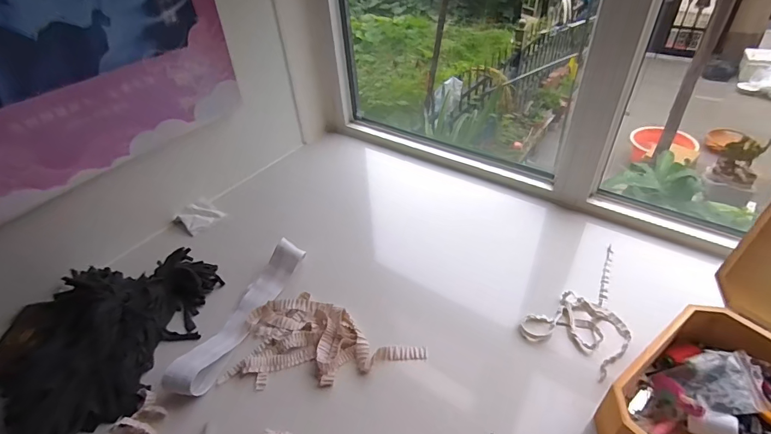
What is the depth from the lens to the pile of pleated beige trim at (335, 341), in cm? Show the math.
Edge pixels: (232, 367), (426, 359)
Real size across the line of sight ≈ 29.4 cm
Size in the image = √((426 − 232)² + (367 − 359)²) = 194 px
Focal length ≈ 410 px
Depth = focal length × real size ÷ size in the image = 410 × 29.4 ÷ 194 = 62.1 cm
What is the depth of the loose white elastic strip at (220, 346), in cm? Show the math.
Edge pixels: (301, 249), (175, 393)
Real size across the line of sight ≈ 30.4 cm
Size in the image = √((301 − 175)² + (393 − 249)²) = 191 px
Depth = focal length × real size ÷ size in the image = 410 × 30.4 ÷ 191 = 65.3 cm
